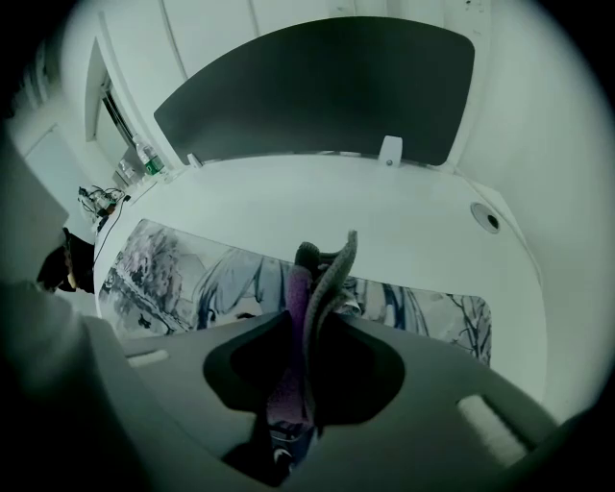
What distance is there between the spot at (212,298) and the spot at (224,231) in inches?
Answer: 4.1
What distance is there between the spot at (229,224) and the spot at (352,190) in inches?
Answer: 7.9
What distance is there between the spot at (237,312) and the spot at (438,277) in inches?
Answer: 8.7
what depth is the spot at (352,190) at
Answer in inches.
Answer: 8.5
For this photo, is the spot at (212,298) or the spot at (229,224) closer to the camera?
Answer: spot at (212,298)
